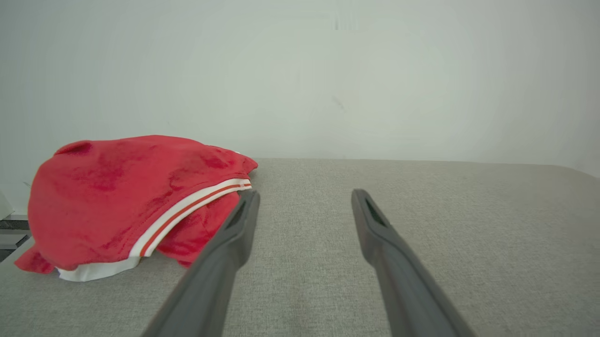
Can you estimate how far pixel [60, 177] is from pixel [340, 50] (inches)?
21.5in
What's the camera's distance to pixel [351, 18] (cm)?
49.8cm
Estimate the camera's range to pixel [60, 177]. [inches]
7.0in
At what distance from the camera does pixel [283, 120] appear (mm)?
603mm
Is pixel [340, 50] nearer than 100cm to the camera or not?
yep
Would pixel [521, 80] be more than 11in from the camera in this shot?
yep
